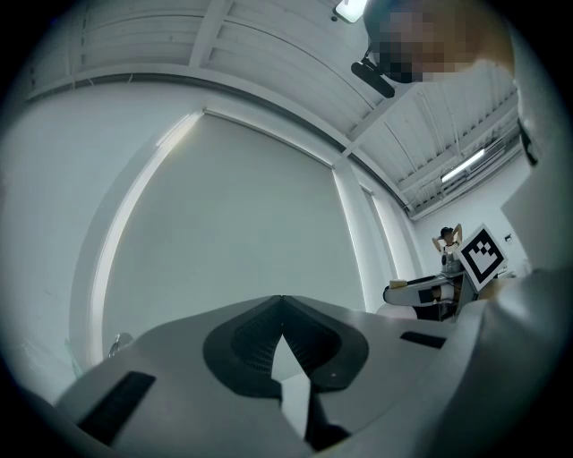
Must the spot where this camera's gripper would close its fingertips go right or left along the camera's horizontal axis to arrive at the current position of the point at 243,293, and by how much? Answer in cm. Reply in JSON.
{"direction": "left", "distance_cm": 18.6}

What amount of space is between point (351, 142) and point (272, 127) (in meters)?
1.003

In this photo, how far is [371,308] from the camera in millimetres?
885

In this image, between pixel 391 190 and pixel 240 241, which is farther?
pixel 391 190

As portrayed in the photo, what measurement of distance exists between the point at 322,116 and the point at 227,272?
1.857 metres

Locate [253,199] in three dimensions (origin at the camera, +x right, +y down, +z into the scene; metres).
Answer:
(-0.189, -0.172, 0.777)

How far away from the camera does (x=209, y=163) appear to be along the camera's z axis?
719 millimetres

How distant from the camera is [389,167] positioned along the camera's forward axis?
1993 millimetres

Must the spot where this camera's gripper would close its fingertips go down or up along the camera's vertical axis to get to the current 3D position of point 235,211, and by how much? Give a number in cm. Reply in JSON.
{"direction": "up", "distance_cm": 14.5}

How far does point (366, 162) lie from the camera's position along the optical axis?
168.3cm

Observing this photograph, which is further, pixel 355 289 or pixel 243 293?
pixel 355 289

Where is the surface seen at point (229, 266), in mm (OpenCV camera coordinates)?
(-244, 163, 552)

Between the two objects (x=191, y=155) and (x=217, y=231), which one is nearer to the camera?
(x=217, y=231)

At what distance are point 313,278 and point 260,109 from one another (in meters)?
1.537

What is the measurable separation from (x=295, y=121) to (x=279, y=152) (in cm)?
55.9

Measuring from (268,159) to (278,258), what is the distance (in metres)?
0.802

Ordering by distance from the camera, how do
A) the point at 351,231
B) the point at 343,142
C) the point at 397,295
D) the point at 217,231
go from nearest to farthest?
the point at 397,295 < the point at 217,231 < the point at 351,231 < the point at 343,142

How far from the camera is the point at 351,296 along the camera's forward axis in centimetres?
86.0

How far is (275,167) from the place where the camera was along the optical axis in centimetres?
102.4

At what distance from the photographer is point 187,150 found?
0.671 meters

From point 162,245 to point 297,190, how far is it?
93.2cm

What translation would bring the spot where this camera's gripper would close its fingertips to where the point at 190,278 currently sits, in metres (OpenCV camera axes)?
(-0.381, 0.142, 0.336)

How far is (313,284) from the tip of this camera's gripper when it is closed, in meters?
0.698

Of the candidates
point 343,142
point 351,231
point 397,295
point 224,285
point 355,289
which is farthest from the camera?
point 343,142

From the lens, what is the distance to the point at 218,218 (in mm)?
616

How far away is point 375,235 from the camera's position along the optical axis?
42.90 inches

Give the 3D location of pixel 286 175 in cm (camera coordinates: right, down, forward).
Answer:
(0.3, -43.2, 104.9)
